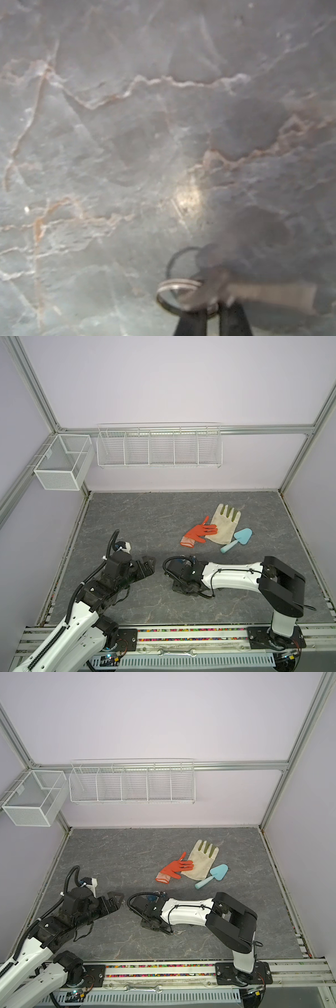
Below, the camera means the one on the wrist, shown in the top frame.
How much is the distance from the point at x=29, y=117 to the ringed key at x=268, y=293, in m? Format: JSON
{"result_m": 0.089}
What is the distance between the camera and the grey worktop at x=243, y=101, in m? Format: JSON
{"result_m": 0.075}
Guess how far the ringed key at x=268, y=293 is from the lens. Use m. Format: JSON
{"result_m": 0.094}
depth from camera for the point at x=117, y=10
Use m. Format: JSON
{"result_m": 0.078}
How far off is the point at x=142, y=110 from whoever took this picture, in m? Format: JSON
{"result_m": 0.086}
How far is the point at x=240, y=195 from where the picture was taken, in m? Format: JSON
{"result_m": 0.085}
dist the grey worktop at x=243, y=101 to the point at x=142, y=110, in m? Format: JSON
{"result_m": 0.028}
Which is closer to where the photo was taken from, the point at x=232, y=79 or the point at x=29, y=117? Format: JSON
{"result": "point at x=232, y=79"}
